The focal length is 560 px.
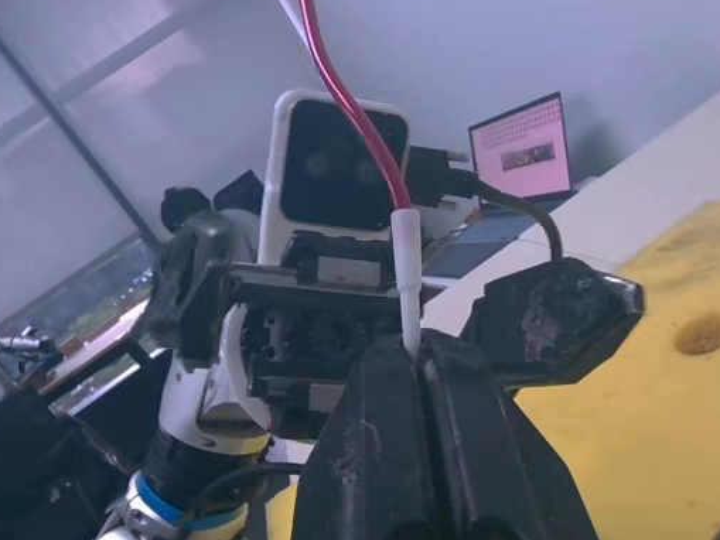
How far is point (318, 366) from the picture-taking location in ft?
0.520

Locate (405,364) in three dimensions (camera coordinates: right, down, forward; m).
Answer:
(0.007, 0.014, 0.081)

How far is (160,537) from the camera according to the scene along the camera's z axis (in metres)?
0.295

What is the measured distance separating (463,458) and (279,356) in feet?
0.357

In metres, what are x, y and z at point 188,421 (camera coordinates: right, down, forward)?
(-0.086, 0.077, 0.280)

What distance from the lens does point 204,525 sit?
0.298m

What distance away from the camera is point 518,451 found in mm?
65

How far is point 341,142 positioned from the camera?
0.636 feet

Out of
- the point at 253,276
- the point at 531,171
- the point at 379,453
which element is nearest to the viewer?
the point at 379,453

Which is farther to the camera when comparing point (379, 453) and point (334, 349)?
point (334, 349)

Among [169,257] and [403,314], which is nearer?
[403,314]

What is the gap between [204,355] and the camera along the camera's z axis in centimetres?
16.4

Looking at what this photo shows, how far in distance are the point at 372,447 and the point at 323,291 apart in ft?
0.320

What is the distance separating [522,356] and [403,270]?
0.185ft

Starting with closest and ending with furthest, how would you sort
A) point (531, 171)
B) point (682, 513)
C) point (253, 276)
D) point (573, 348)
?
point (573, 348) → point (253, 276) → point (682, 513) → point (531, 171)

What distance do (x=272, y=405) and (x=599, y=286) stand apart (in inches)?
3.66

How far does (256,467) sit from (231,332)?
5.80 inches

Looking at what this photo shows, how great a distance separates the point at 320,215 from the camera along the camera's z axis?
194mm

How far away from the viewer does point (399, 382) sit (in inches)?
2.97

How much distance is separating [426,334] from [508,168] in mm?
1291

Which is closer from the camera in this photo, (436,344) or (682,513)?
(436,344)

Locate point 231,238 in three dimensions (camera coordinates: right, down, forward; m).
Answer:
(-0.040, -0.010, 0.175)

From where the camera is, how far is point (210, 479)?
29.4 centimetres
